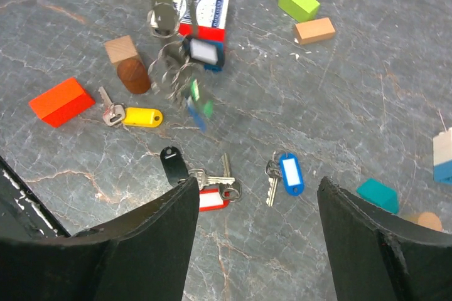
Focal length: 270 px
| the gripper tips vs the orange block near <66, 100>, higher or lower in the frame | lower |
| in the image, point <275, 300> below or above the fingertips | below |
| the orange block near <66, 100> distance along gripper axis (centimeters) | 13.9 |
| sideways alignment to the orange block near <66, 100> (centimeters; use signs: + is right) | -20.5 |
